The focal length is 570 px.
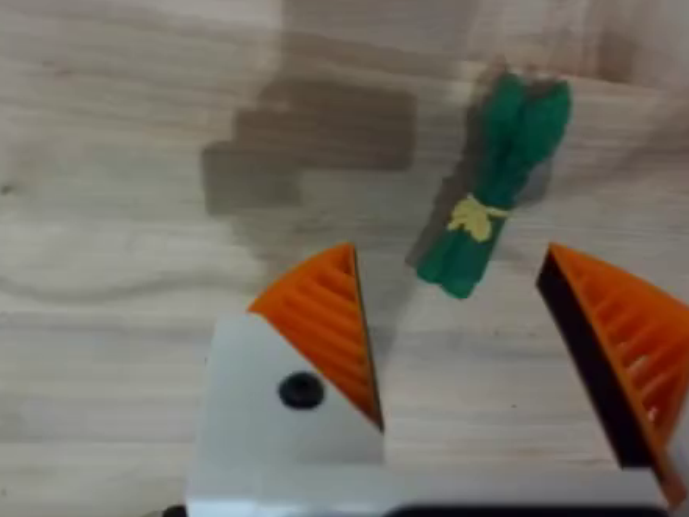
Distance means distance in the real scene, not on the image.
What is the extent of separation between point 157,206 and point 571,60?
0.183 m

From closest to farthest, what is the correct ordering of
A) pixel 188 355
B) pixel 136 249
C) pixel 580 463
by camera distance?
pixel 136 249
pixel 188 355
pixel 580 463

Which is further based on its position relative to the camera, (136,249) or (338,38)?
(136,249)

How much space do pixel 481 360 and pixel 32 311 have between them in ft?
0.777

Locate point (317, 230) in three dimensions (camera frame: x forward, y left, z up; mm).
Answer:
(263, 12, 13)

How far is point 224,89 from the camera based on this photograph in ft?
0.728

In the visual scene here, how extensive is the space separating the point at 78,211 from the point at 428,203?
155mm

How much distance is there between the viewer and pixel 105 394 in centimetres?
29.5

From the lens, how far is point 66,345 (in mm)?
274

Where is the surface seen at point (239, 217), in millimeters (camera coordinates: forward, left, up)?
(253, 47, 18)

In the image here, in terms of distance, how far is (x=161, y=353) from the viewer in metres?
0.287

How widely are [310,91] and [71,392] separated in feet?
0.654

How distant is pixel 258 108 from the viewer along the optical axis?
0.748 feet

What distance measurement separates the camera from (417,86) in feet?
0.768

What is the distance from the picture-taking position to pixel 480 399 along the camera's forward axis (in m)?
0.344

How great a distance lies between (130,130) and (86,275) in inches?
2.94

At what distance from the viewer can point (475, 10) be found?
22.2 centimetres

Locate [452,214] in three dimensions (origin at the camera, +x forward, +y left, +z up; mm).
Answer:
(263, -49, 20)

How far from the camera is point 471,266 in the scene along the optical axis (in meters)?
0.260

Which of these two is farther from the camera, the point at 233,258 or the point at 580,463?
the point at 580,463

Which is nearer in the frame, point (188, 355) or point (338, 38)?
point (338, 38)

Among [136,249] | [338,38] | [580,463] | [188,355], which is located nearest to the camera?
[338,38]

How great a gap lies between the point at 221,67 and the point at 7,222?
114mm
